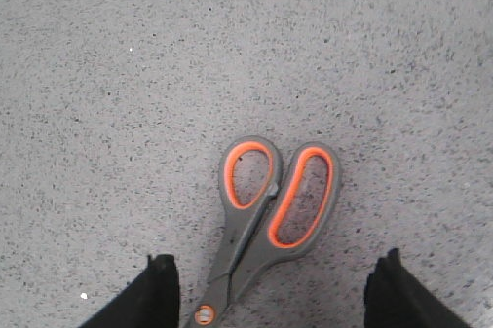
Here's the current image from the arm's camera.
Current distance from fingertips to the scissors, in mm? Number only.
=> 166
